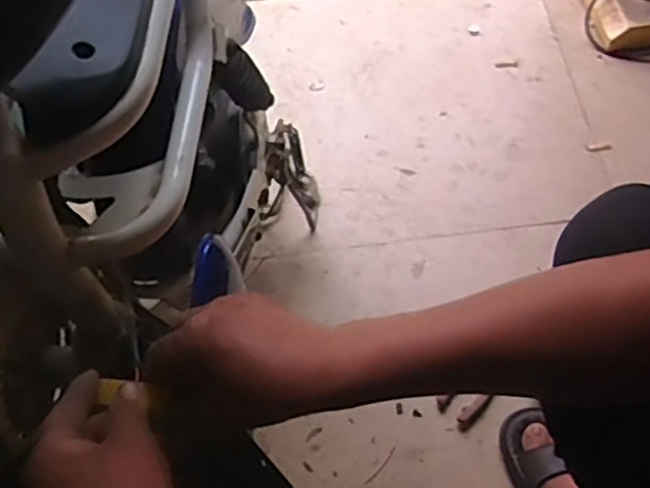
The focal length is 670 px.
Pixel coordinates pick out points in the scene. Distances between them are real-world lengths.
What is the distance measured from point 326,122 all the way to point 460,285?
37.3 centimetres

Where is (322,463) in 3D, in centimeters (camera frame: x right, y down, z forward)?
(-0.3, 28.2, 84.7)

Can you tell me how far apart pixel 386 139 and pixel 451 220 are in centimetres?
18.7

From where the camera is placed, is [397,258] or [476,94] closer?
[397,258]

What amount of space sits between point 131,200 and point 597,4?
3.459 feet

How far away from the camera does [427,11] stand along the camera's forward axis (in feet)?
4.251

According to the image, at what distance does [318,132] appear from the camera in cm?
115.2

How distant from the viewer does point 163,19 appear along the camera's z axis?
51.6cm

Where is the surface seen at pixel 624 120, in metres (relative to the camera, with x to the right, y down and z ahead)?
(0.519, -0.213, 1.150)

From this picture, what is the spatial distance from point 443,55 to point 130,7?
85.1 centimetres

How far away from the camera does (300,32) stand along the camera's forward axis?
1.284m

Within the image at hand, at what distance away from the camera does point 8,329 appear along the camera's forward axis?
65.7cm

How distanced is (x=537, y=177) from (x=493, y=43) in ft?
1.029

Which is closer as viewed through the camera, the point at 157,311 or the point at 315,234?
the point at 157,311

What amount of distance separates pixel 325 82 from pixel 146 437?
900mm

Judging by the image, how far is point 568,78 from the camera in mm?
1197

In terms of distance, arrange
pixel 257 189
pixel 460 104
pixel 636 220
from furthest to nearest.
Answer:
1. pixel 460 104
2. pixel 257 189
3. pixel 636 220

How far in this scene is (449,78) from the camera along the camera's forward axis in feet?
3.953

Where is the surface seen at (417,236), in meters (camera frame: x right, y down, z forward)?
(0.145, -0.011, 1.037)

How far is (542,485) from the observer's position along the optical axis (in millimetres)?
781

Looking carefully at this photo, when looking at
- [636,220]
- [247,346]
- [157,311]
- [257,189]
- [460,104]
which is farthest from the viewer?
[460,104]

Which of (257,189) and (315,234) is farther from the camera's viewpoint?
(315,234)

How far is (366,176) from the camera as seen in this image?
1.100 metres
